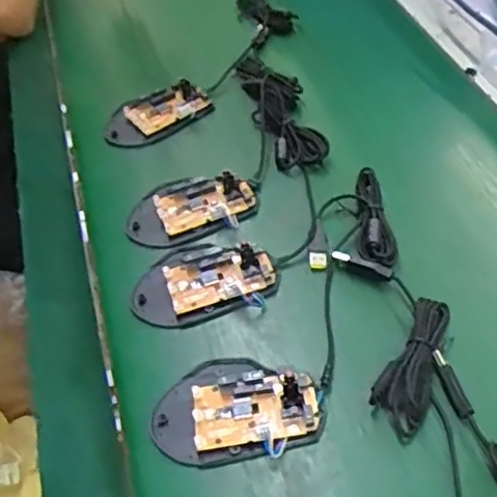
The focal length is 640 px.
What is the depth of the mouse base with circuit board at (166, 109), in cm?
63.2
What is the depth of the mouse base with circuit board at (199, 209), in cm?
54.3
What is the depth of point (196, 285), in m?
0.482
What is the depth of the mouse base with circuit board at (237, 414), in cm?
41.9
